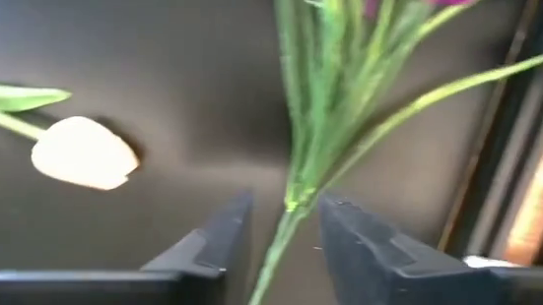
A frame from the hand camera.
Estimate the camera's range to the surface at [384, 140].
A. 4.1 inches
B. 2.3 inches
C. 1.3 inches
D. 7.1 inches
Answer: D.
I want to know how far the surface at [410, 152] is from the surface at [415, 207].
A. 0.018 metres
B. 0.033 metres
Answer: B.
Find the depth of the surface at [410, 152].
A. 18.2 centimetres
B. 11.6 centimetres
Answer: A.
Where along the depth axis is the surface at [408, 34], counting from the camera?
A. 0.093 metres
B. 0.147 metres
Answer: B.
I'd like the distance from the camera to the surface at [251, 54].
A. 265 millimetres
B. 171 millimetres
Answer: B.
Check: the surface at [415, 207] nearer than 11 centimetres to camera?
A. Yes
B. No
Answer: B.
